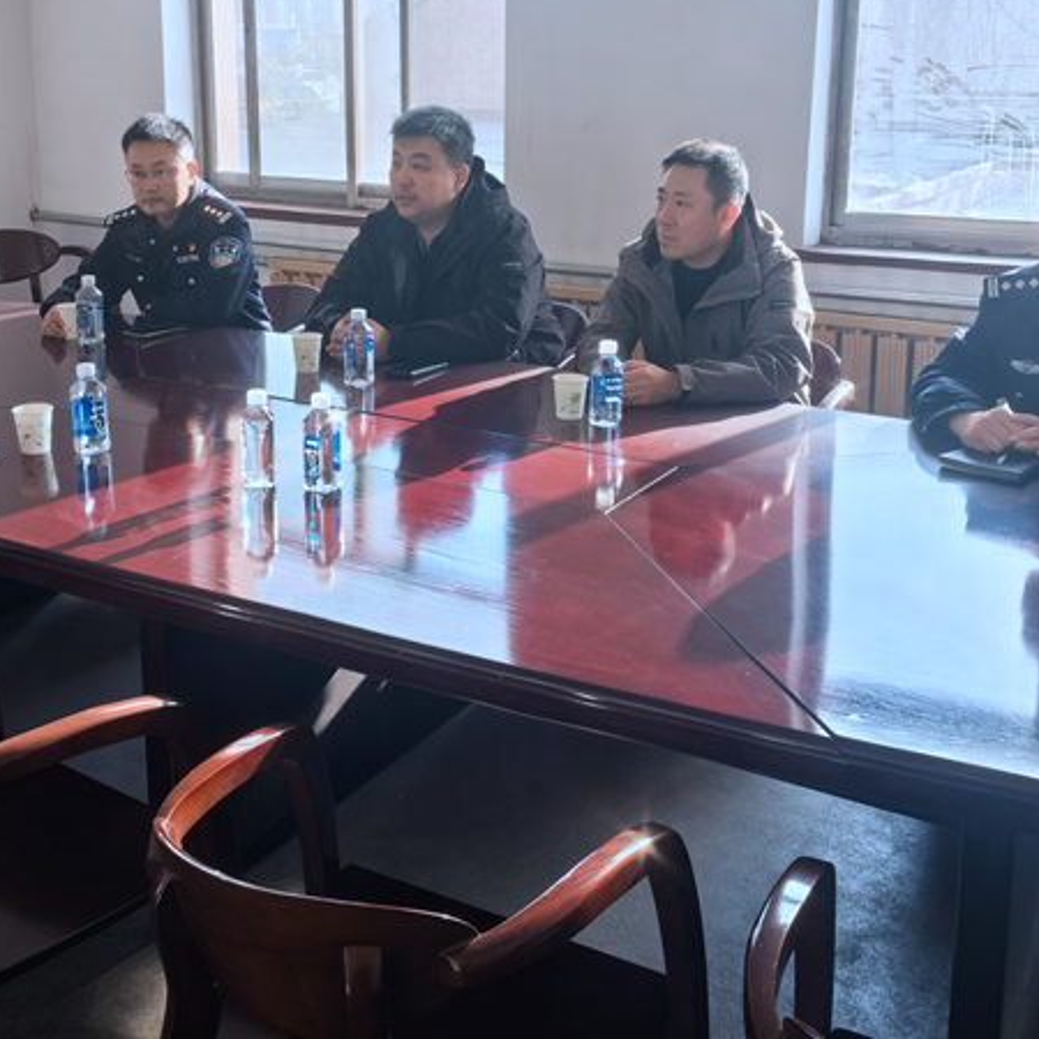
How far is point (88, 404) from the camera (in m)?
2.565
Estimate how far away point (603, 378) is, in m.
2.789
